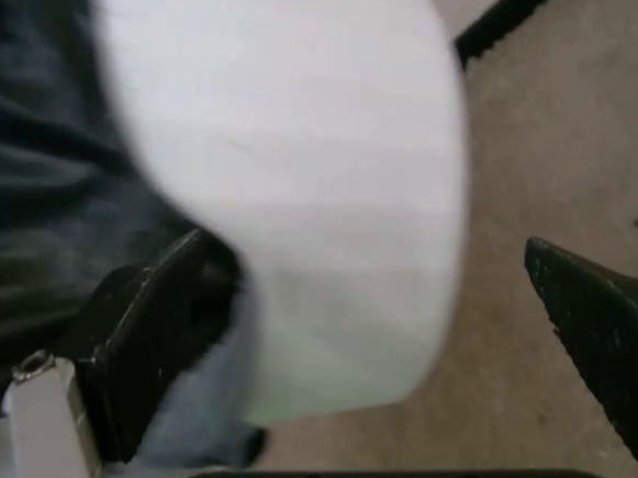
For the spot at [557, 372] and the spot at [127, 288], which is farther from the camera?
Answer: The spot at [557, 372].
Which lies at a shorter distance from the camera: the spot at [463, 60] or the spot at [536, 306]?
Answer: The spot at [536, 306].
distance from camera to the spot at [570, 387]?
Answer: 38.2 centimetres.
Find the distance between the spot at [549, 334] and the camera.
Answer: 41.2 centimetres.
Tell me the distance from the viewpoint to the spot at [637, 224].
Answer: 39.4 centimetres.
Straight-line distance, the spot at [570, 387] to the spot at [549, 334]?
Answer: 4.7 centimetres.
